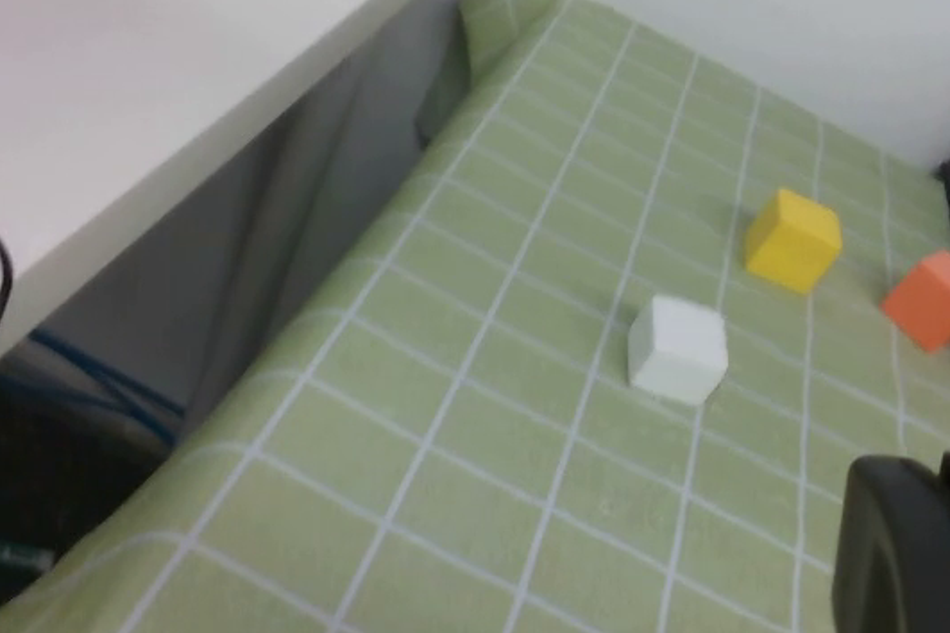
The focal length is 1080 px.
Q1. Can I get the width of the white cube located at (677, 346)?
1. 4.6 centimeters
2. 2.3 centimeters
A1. 1

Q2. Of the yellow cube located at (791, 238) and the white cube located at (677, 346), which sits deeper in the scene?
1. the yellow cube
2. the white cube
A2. 1

